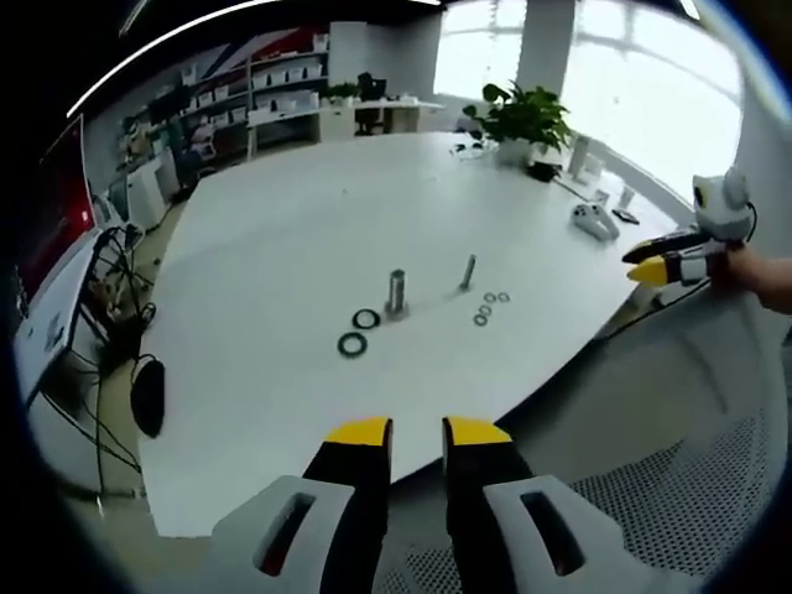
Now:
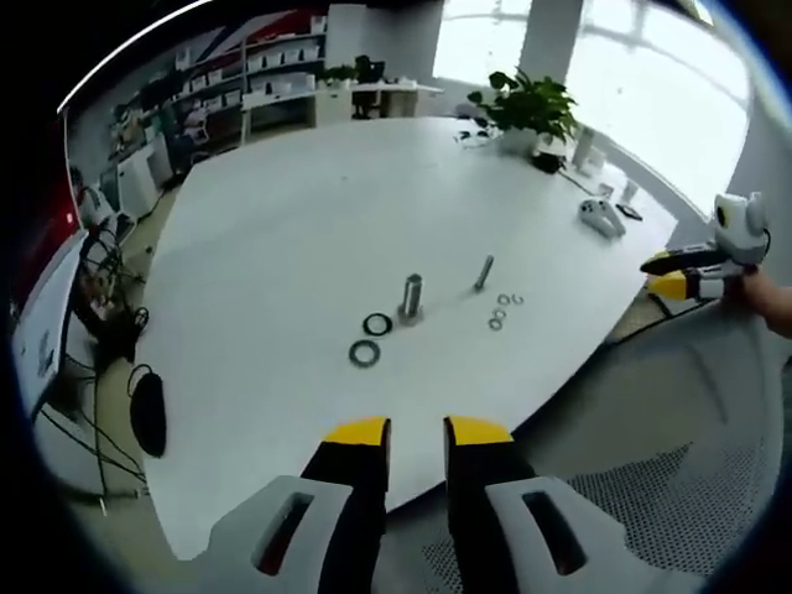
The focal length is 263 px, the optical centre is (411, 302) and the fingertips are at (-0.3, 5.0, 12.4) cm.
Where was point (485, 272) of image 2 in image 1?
[469, 271]
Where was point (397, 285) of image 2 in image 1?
[386, 284]
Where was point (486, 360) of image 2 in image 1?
[471, 353]
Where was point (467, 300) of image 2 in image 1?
[453, 298]
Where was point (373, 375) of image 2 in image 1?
[360, 365]
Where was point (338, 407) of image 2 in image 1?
[328, 397]
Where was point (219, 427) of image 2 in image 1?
[216, 414]
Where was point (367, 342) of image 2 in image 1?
[355, 334]
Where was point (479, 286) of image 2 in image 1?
[465, 285]
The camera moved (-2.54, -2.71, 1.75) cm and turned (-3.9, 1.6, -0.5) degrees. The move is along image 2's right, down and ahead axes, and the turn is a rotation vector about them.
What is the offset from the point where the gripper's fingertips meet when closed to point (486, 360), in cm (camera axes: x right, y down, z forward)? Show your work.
In image 1: (471, 353)
Lens distortion: small
With the camera's turn undone = (471, 353) rotated by (3.9, -1.6, 0.5) degrees = (462, 335)
Shift in y = 335 - 360 = -25 px
Pixels from centre = 335 - 302 = 33 px
Depth = (focal length * move down - pixels from centre * move ahead) / shift = (263 * (-2.71) - 33 * 1.75) / (-25) = (-712.73 - 57.75) / (-25) = -770.48 / (-25) = 30.8 cm
Right of the camera ≈ 9.2 cm
Down from the camera ≈ 7.2 cm
Offset = (right, down, depth) - fingertips = (9.2, 7.2, 30.8) - (-0.3, 5.0, 12.4) = (9.5, 2.2, 18.4) cm
Between the fingers? no
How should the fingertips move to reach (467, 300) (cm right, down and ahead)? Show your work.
In image 1: (453, 298)
Lens distortion: small
With the camera's turn undone = (453, 298) rotated by (3.9, -1.6, 0.5) degrees = (446, 280)
Shift in x = 446 - 467 = -21 px
Pixels from centre = 446 - 411 = 35 px
Depth = (focal length * move right - pixels from centre * move ahead) / shift = (263 * (-2.54) - 35 * 1.75) / (-21) = (-668.02 - 61.25) / (-21) = -729.27 / (-21) = 34.7 cm
Right of the camera = (x - centre x) * depth / focal length = (467 - 411) * 34.7 / 263 = 7.4 cm
Down from the camera = (y - centre y) * depth / focal length = (300 - 302) * 34.7 / 263 = -0.3 cm
Offset = (right, down, depth) - fingertips = (7.4, -0.3, 34.7) - (-0.3, 5.0, 12.4) = (7.7, -5.3, 22.3) cm
Between the fingers? no
